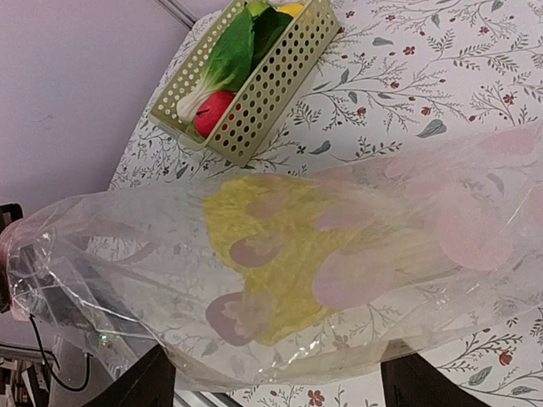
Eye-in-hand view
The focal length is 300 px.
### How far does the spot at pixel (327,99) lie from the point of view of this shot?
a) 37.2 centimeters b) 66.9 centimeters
a) 37.2 centimeters

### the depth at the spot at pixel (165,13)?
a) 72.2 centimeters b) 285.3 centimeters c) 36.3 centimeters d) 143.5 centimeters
a) 72.2 centimeters

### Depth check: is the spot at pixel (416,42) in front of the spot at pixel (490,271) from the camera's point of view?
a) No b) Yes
a) No

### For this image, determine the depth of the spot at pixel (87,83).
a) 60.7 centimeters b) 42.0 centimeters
a) 60.7 centimeters

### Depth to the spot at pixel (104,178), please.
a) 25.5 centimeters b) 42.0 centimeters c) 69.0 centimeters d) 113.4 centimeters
c) 69.0 centimeters

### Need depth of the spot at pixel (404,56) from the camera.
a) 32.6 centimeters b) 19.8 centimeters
a) 32.6 centimeters

